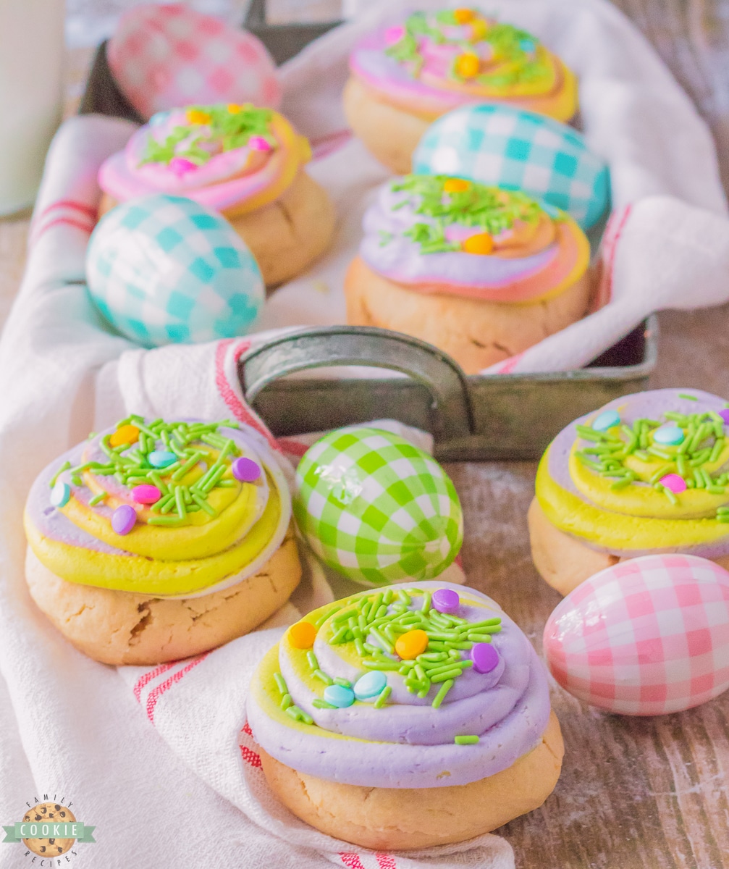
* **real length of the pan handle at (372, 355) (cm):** 6.5
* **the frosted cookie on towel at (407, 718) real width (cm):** 7.2
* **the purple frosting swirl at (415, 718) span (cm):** 6.7
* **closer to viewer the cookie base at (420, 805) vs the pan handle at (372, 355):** cookie base
